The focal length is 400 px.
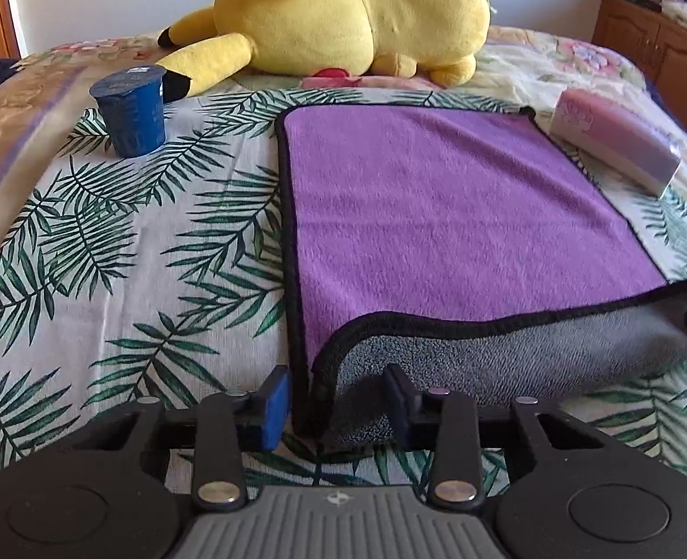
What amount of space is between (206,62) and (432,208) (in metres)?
0.305

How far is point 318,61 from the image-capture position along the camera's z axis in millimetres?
437

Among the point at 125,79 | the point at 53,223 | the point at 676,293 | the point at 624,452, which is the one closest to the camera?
the point at 624,452

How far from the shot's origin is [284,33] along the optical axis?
404 mm

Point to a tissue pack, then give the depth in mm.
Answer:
(615, 139), 331 mm

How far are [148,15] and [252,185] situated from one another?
1.404 meters

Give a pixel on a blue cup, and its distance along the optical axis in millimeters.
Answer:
(132, 110), 262 millimeters

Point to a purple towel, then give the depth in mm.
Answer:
(444, 209), 260 mm

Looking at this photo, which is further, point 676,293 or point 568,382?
point 676,293

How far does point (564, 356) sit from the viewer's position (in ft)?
0.570

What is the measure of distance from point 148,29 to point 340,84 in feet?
4.055

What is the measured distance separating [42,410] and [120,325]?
0.063 m

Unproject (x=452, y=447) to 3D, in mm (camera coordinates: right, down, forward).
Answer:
(22, 34, 74)

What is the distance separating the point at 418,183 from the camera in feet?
0.912

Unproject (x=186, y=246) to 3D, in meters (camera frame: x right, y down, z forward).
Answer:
(-0.094, -0.020, 0.228)

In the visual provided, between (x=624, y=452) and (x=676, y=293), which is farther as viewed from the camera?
(x=676, y=293)

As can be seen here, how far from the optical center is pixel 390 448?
15.8 cm

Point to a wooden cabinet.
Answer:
(685, 69)

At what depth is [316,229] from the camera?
0.234m

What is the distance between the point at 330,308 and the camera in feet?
0.642

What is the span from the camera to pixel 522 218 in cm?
26.2
